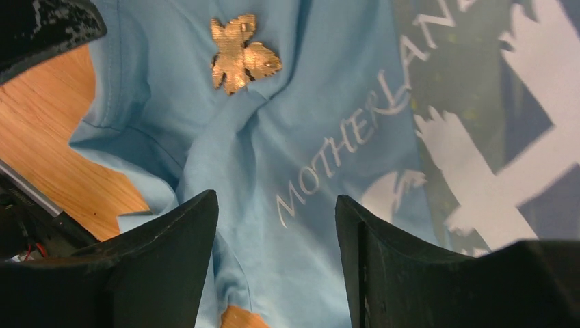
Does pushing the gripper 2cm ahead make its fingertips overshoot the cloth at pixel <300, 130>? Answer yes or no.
no
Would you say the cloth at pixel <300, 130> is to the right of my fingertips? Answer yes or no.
yes
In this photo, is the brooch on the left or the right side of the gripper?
left
